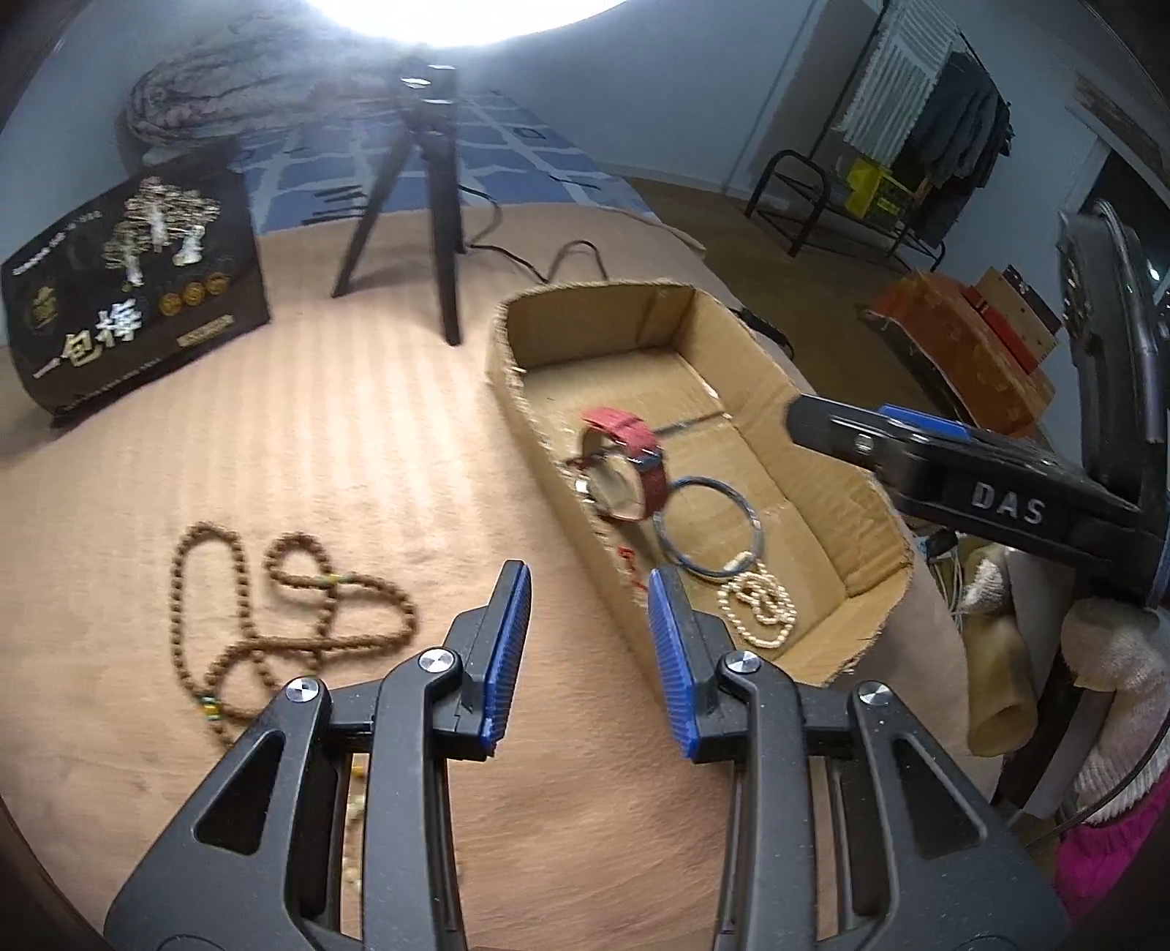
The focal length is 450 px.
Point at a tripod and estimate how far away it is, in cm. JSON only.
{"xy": [428, 117], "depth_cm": 21.9}
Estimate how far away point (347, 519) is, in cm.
21.5
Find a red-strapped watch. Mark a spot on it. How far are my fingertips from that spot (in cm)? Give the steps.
Where the fingertips would meet: at (585, 578), depth ≈ 13.1 cm
Red-strapped watch: at (611, 427), depth ≈ 21.9 cm
Forward = object depth - fingertip depth = 21.9 - 13.1 = 8.8 cm
Right of the fingertips ≈ 1.3 cm
Down from the fingertips ≈ -5.1 cm
Distance = √(forward² + right² + down²) = √(8.8² + 1.3² + (-5.1)²) = 10.3 cm
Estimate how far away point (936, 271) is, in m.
2.078
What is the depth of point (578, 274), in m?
0.401
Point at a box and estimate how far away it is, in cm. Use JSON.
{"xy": [667, 355], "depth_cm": 34.8}
